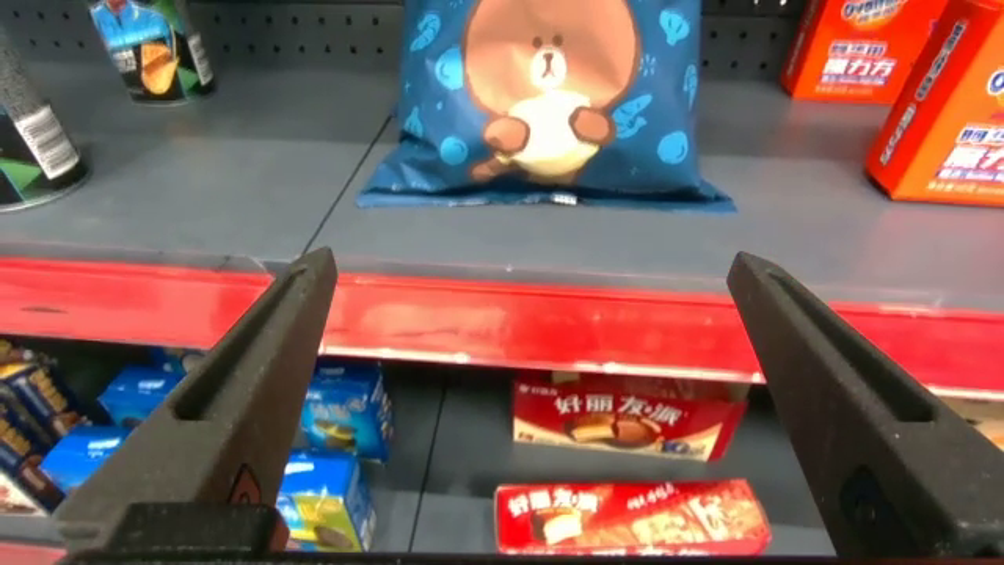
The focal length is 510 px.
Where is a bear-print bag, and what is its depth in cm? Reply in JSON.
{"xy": [545, 109], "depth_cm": 26.1}
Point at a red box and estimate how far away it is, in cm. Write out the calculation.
Position in the image: (632, 518)
Endpoints: (496, 517), (764, 517)
Size in the image = 764 - 496 = 268 px
Actual size: about 24.9 cm
Distance from the camera = focal length * actual size / size in the image = 510 * 24.9 / 268 = 47.4 cm
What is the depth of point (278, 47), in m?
0.485
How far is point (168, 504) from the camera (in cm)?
6.2
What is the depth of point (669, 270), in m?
0.252
